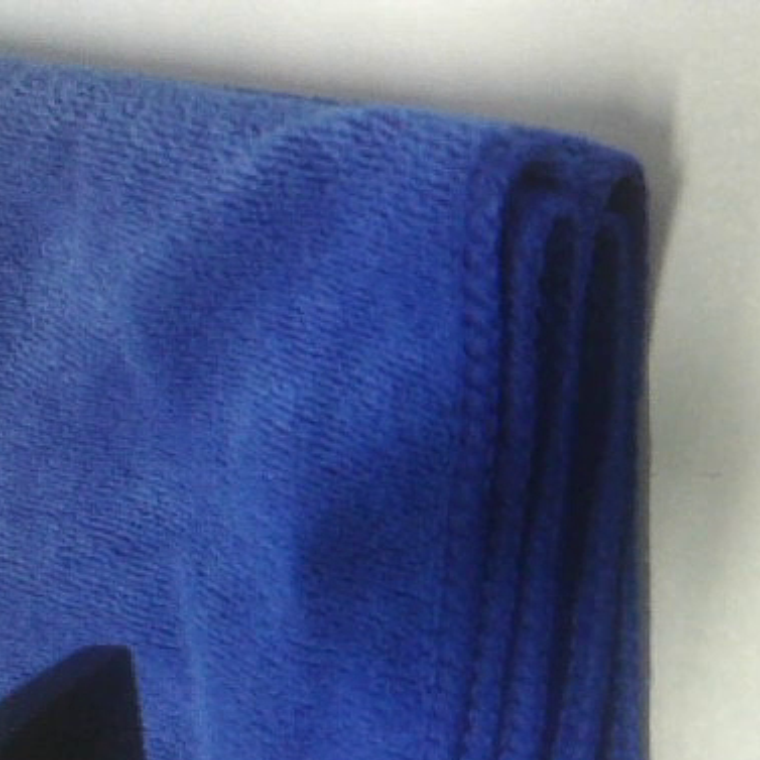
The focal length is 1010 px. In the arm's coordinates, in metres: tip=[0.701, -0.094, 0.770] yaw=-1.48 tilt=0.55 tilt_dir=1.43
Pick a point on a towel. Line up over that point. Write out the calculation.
Towel: at (234, 484)
Spot straight below the gripper: (585, 651)
Error right in the picture ≈ -0.054 m
Error up in the picture ≈ 0.018 m
Picture right, in the arm's axes = (cos(yaw), sin(yaw)) = (cos(-1.48), sin(-1.48)) = (0.091, -0.996)
Picture up, in the arm's axes = (-sin(yaw), cos(yaw)) = (0.996, 0.091)
Move = error right × picture right + error up × picture up = -0.054 × (0.091, -0.996) + 0.018 × (0.996, 0.091) = (0.013, 0.055) m
New position = tip + move = (0.701, -0.094) + (0.013, 0.055) = (0.714, -0.039) m
Distance to move = √(0.013² + 0.055²) = 0.057 m
Lined up before the move (within 0.02 m)? 0.057 ≥ 0.02, so no
